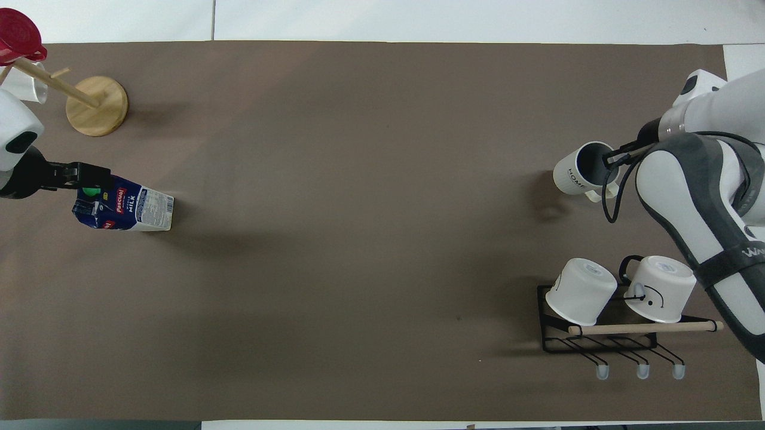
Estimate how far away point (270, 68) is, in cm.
88.9
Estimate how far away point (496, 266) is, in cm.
84.3
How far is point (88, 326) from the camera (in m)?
0.832
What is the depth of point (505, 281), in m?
0.841
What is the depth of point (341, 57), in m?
0.891
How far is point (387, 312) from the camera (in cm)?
83.9
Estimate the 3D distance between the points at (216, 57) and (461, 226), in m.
0.641
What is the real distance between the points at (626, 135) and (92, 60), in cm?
117.5
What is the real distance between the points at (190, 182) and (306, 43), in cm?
38.8
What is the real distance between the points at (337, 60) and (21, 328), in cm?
85.4
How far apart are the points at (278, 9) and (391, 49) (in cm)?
27.0
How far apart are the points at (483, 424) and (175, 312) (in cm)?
65.8
